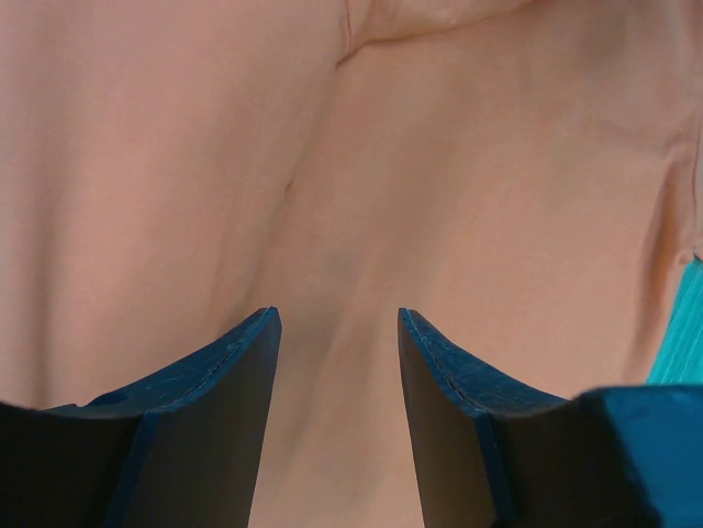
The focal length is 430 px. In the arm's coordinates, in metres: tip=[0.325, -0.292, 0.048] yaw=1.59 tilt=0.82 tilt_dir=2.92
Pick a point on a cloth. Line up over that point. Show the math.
Cloth: pixel (477, 164)
Where the gripper would land: (321, 301)
Error right in the image ≈ 0.071 m
Error up in the image ≈ 0.059 m
Image right, in the arm's axes = (cos(yaw), sin(yaw)) = (cos(1.59), sin(1.59)) = (-0.019, 1.000)
Image up, in the arm's axes = (-sin(yaw), cos(yaw)) = (-1.000, -0.019)
Move = error right * image right + error up * image up = 0.071 * (-0.019, 1.000) + 0.059 * (-1.000, -0.019) = (-0.060, 0.070) m
Goal = tip + move = (0.325, -0.292) + (-0.060, 0.070) = (0.265, -0.222) m
Distance to move = sqrt((-0.060)^2 + 0.070^2) = 0.092 m
Lined up already (within 0.02 m)? 0.092 >= 0.02, so no
